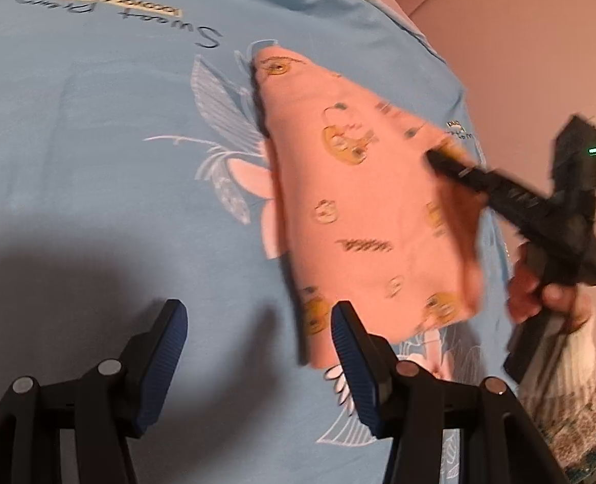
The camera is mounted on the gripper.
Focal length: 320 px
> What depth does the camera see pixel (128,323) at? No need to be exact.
11 cm from the camera.
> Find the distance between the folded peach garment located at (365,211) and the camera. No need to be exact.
Its depth is about 18 cm.
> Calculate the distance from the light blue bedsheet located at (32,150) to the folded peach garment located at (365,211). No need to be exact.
Best guess: 18 cm.
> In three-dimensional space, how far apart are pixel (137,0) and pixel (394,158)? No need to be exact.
The distance is about 24 cm.
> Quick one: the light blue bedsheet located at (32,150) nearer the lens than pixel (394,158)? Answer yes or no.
Yes.
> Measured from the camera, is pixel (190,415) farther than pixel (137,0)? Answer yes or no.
No.
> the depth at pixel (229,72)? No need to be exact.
Maybe 21 cm.
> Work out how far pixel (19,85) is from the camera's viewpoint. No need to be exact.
Somewhere near 10 cm.
